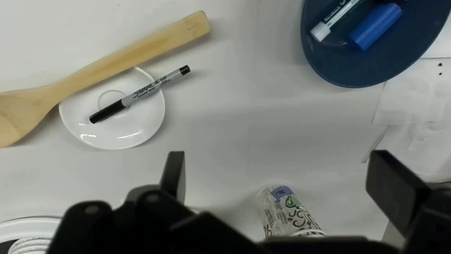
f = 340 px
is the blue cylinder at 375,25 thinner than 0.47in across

No.

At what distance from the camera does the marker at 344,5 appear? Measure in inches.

Approx. 16in.

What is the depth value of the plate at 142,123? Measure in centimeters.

Approx. 44cm.

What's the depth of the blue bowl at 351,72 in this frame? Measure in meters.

Approx. 0.41m.

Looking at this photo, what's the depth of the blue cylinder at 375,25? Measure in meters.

Approx. 0.41m.

